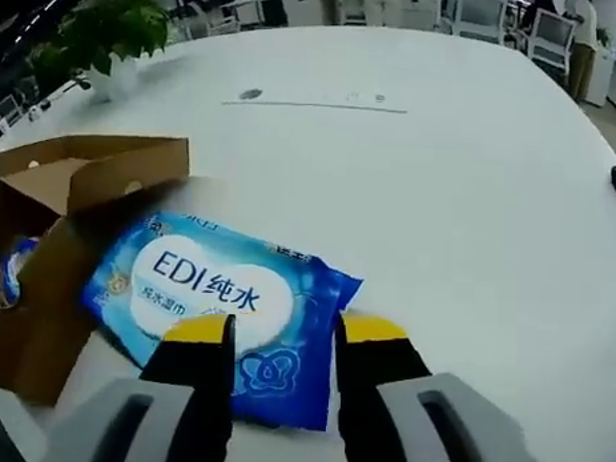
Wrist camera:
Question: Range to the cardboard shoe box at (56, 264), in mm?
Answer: I'd estimate 142 millimetres.

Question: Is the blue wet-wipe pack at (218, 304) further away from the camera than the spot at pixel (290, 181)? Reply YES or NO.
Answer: NO

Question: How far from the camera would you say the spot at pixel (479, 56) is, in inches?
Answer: Roughly 20.2 inches.

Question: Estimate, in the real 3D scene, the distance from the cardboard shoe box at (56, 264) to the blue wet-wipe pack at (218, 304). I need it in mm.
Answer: About 129 millimetres, straight-line.

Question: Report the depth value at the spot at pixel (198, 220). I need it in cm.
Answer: The spot at pixel (198, 220) sits about 19.8 centimetres away.

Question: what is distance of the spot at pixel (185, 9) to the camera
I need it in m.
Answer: Roughly 3.571 metres from the viewpoint.

